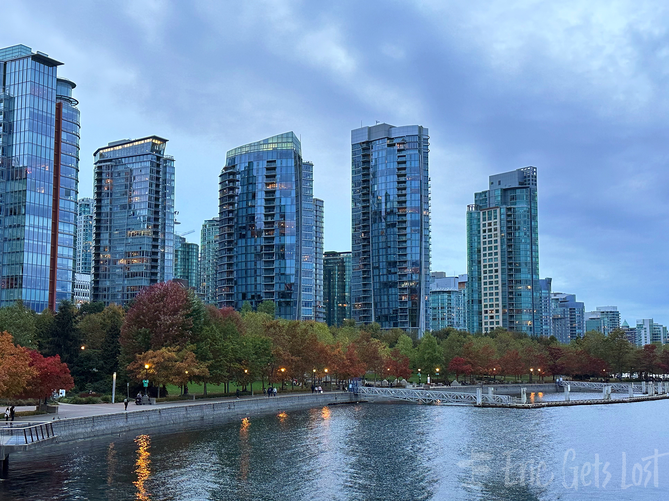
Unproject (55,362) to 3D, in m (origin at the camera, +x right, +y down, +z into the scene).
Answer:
(-30.08, 12.07, 69.62)

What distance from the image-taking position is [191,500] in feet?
132

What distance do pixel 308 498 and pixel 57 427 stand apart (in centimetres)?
2777

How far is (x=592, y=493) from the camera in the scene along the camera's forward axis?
44.0 metres

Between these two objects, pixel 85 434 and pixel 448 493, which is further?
pixel 85 434

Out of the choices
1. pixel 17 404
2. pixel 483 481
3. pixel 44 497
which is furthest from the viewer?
pixel 17 404

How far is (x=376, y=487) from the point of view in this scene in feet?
147

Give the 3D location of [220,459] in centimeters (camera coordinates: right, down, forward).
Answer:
(-955, 1756, 5425)

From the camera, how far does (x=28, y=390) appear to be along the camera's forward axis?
216ft

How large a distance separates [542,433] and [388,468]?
96.4 ft

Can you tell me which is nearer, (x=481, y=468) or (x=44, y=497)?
(x=44, y=497)

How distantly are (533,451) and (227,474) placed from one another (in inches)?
1171

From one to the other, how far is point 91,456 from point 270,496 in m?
19.5

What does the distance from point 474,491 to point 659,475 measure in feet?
58.6

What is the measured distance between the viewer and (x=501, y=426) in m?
79.6

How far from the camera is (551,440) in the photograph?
6869cm

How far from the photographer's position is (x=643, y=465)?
55.0 meters

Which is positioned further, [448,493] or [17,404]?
[17,404]

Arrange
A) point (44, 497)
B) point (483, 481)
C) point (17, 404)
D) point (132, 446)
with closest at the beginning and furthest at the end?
1. point (44, 497)
2. point (483, 481)
3. point (132, 446)
4. point (17, 404)

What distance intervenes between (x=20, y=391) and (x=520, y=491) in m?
46.8

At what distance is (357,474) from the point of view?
49219 millimetres

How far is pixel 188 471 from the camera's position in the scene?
4844 centimetres

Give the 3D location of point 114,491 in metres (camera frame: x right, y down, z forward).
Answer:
(-14.32, 15.74, 42.03)
